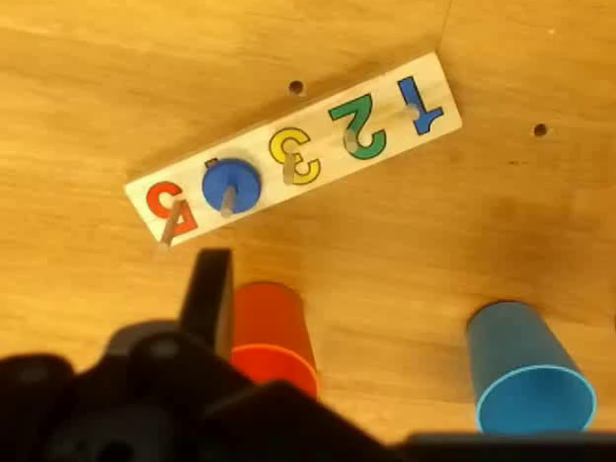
Q: From the camera's point of view, is the point at (461,194) more than 21 cm away? Reply YES or NO.
A: YES
Q: Can you tell me whether the point at (458,345) or the orange cup @ (271,334) is closer to the camera?
A: the orange cup @ (271,334)
Q: The orange cup @ (271,334) from the point at (299,219), distance? In cm, please. Round it.
A: 8 cm
Q: Please tell me the depth of the point at (337,228) as seen from the camera. In cm, please. Round it.
A: 50 cm
Q: How far back from the lens is the point at (299,219)? In cm, please. Round it.
A: 50 cm
Q: What's the z-distance of the point at (320,68) from the camera? In cm, please. Round it.
A: 45 cm
Q: Tell me the distance from the camera to the point at (326,166). In cm, please. Round it.
A: 48 cm
